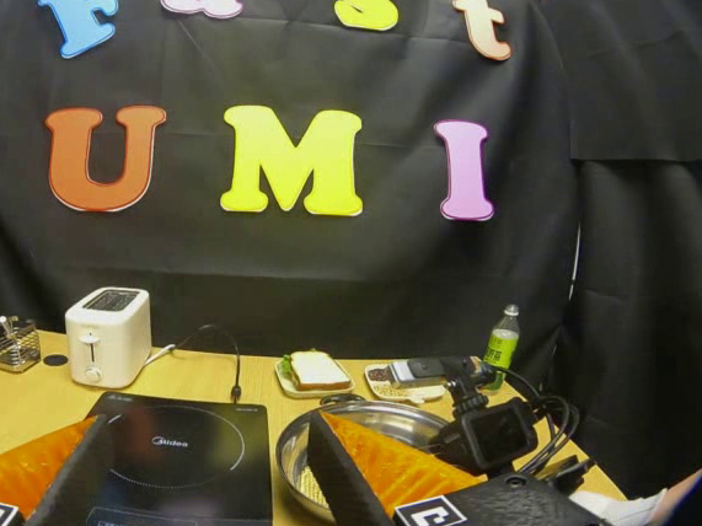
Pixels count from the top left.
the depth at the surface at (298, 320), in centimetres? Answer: approximately 89.2 centimetres
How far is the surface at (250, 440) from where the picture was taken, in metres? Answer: approximately 0.447 metres
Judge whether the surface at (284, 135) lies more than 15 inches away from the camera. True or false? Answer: true
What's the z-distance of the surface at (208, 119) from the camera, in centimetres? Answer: approximately 78.0 centimetres
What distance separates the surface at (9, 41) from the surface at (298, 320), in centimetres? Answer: approximately 111.4 centimetres
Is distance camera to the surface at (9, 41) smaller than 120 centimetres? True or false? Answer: true
